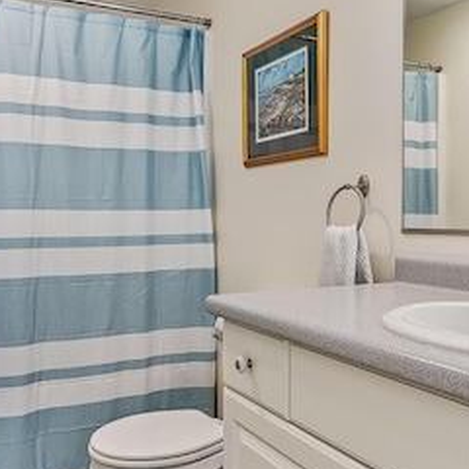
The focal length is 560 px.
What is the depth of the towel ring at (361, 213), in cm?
162.4
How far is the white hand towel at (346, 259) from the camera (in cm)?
150.4
